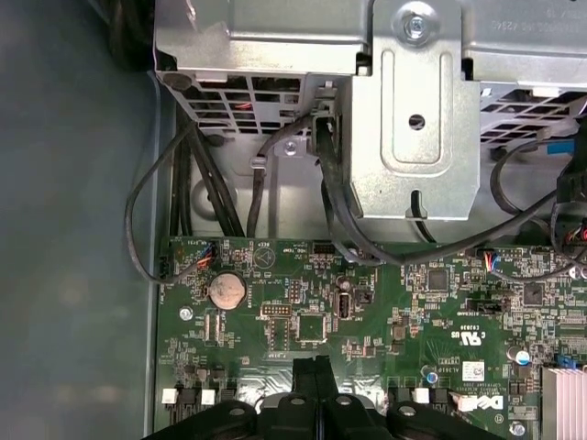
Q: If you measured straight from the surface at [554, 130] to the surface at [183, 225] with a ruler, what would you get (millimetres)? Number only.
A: 214
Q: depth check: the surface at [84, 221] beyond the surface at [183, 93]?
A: nope
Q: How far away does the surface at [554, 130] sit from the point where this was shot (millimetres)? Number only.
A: 191
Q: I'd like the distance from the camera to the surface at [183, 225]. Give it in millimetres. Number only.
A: 223
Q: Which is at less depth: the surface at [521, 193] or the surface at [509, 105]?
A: surface at [509, 105]
